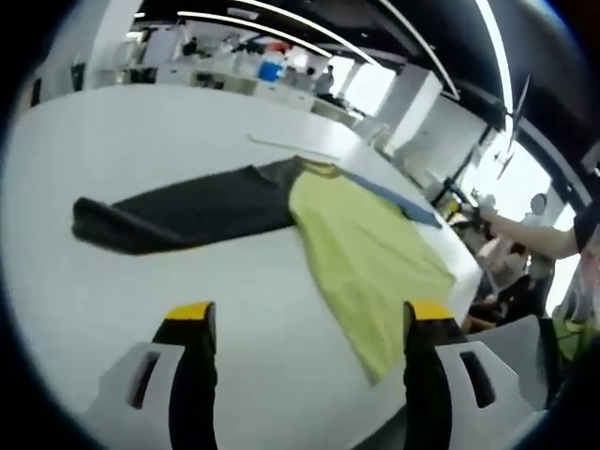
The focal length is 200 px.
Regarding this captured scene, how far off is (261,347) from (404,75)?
16.921 feet

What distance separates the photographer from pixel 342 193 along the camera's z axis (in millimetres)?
416

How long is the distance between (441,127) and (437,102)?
0.70 metres

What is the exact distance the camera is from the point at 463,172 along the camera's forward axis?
83.8 cm

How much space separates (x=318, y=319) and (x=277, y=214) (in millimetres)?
151

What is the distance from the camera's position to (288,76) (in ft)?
11.92

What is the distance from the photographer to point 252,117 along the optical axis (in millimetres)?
574

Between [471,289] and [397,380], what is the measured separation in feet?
1.37

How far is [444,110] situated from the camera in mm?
3395

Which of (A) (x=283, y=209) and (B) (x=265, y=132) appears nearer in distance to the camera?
(A) (x=283, y=209)

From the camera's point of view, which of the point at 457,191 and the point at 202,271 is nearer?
the point at 202,271

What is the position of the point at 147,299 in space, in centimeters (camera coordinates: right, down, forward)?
(-14.3, 7.0, 12.4)

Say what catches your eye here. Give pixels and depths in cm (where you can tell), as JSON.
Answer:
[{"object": "thin pale strip", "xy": [280, 145], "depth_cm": 48.4}, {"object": "white table", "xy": [123, 140]}, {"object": "blue rectangular template", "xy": [399, 198], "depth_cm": 57.9}]

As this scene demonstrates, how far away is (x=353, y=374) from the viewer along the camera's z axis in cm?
15.4

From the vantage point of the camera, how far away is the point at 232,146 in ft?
1.24

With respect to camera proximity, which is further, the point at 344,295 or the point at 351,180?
the point at 351,180

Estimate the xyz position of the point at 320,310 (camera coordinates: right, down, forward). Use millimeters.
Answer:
(13, 97, 200)

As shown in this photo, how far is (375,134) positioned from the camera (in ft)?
7.86
